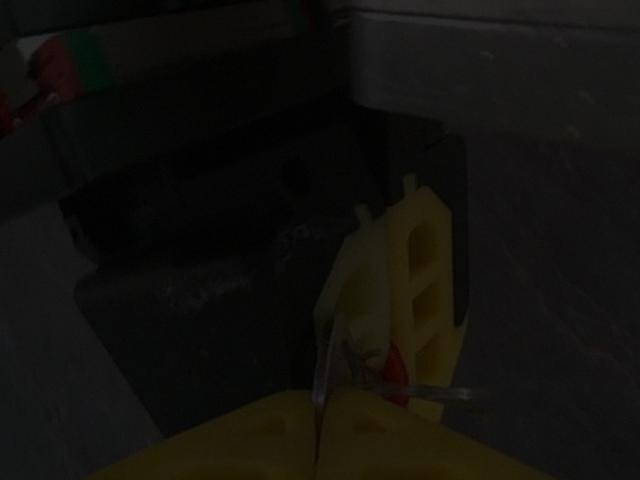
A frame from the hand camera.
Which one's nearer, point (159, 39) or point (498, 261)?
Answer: point (159, 39)
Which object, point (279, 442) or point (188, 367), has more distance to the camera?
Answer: point (188, 367)
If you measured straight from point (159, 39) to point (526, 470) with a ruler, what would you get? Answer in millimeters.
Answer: 62
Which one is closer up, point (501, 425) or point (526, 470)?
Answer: point (526, 470)
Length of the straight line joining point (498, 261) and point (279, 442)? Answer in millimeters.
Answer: 449
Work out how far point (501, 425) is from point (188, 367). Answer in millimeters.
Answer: 377
